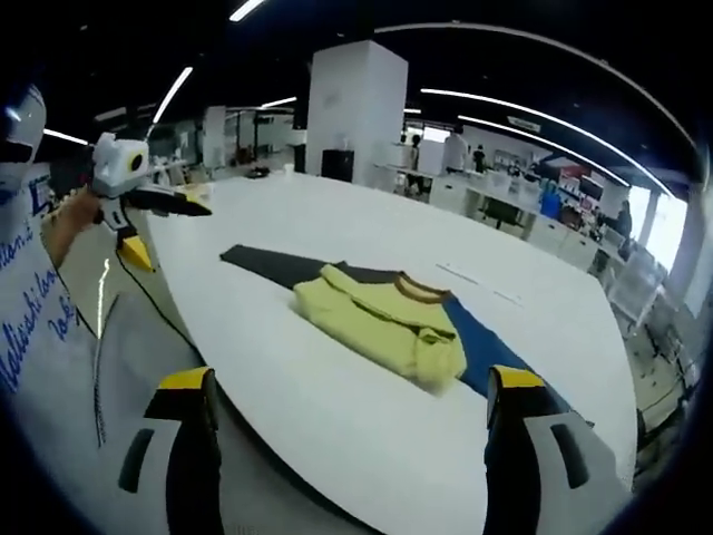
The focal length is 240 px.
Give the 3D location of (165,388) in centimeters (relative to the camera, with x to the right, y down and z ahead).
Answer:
(-8.0, 5.1, 6.7)

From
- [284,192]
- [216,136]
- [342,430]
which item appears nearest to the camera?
[342,430]

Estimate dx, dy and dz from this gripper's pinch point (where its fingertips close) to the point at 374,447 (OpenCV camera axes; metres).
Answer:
(0.017, 0.161, 0.098)

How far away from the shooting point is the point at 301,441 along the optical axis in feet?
0.736

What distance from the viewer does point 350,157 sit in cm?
273.2

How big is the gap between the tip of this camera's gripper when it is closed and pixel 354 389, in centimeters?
20.7

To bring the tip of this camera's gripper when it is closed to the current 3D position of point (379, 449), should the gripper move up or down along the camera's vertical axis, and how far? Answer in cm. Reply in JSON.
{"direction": "down", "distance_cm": 16.3}

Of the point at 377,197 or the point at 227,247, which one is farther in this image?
the point at 377,197

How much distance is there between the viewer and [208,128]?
14.474ft

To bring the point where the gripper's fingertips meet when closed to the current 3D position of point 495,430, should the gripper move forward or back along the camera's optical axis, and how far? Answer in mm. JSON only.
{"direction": "back", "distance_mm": 69}

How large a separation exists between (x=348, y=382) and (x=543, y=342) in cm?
43.1

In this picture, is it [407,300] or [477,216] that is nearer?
[407,300]

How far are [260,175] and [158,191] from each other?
1450mm

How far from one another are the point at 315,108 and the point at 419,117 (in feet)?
14.103

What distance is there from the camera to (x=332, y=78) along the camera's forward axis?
2.490 metres

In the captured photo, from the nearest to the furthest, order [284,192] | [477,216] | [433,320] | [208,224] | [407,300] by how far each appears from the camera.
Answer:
1. [433,320]
2. [407,300]
3. [208,224]
4. [284,192]
5. [477,216]

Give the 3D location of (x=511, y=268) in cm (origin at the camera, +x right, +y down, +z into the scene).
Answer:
(53.4, -0.4, 65.7)

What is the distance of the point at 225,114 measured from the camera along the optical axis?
14.789 ft

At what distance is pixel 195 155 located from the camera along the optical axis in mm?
4484

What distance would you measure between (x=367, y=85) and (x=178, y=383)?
3258 mm

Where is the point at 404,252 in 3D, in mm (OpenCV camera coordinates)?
(154, -48, 671)

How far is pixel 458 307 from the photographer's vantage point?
18.34 inches

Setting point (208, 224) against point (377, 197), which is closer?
point (208, 224)

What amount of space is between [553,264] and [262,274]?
3.522 ft

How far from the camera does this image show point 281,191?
1194mm

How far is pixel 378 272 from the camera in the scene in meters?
0.561

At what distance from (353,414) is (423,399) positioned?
0.102 meters
